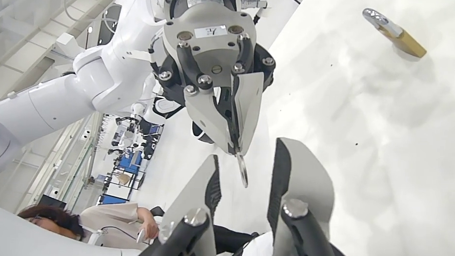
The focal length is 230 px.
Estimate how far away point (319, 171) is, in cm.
9.5
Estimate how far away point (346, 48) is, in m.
0.308
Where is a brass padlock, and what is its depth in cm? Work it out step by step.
Location: (396, 35)
Endpoints: (366, 7), (421, 57)
Size in pixels = √((421 − 366)² + (57 − 7)²) = 74 px
True size ≈ 6.9 cm
Depth = focal length × true size / size in pixels = 230 × 6.9 / 74 = 21.4 cm
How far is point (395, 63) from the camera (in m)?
0.233
